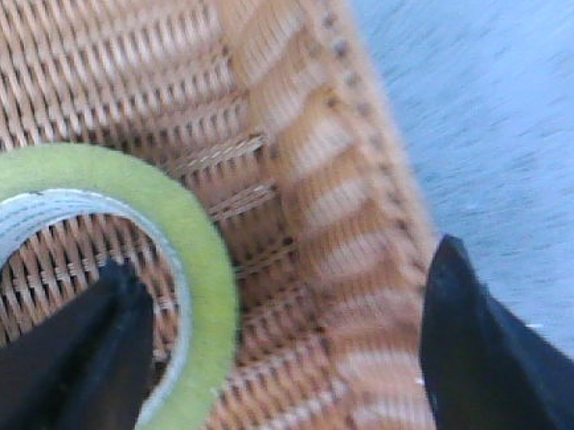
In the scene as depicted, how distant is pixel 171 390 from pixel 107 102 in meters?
0.120

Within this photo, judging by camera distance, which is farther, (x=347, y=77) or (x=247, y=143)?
(x=247, y=143)

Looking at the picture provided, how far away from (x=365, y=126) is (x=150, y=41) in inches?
4.29

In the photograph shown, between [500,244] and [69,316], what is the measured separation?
0.228 metres

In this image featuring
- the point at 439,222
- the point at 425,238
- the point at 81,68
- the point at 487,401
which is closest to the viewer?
the point at 487,401

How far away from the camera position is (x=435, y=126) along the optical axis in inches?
11.34

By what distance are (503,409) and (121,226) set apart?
192mm

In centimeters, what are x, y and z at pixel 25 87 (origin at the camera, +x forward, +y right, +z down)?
(26.3, -10.6, -5.2)

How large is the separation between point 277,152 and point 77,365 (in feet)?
0.579

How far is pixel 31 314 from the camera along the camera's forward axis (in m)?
0.252

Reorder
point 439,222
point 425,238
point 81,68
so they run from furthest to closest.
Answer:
point 439,222 > point 81,68 > point 425,238

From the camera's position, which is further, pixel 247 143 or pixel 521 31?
pixel 521 31

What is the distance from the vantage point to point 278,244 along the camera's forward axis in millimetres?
268

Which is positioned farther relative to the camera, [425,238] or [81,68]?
[81,68]

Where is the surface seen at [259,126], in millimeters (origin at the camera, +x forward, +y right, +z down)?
(261, -11, -36)

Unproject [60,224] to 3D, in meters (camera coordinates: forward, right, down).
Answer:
(0.251, -0.086, 0.003)

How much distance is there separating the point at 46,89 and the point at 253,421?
15.6 centimetres

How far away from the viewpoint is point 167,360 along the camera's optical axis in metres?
0.254

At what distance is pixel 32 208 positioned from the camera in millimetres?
220

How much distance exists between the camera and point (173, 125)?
0.869 feet

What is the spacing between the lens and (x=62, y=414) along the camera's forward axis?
8.4cm

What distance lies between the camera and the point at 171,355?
0.838ft

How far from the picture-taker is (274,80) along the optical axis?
24.4 centimetres
